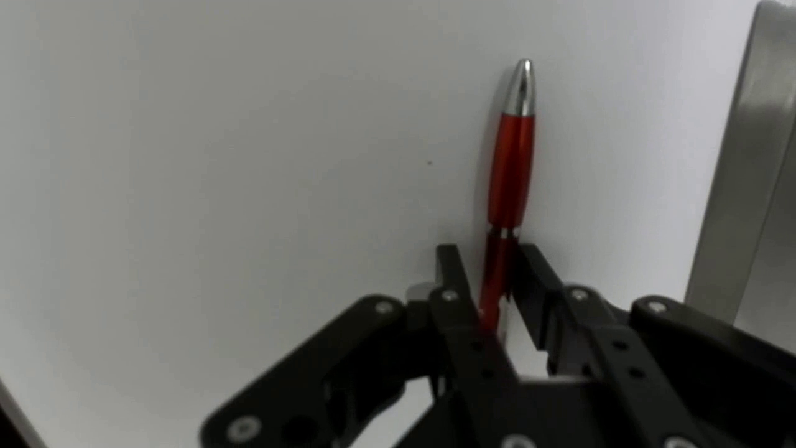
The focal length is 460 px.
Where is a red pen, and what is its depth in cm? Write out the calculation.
Location: (512, 168)
Edge pixels: (488, 192), (527, 197)
Span in the image = √((527 − 488)² + (197 − 192)²) = 39 px
Actual span ≈ 1.3 cm
Distance from the camera = focal length × actual span ÷ span in the image = 460 × 1.3 ÷ 39 = 15.3 cm
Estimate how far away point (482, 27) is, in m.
0.137
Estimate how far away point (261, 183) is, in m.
0.171
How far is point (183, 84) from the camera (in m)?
0.157
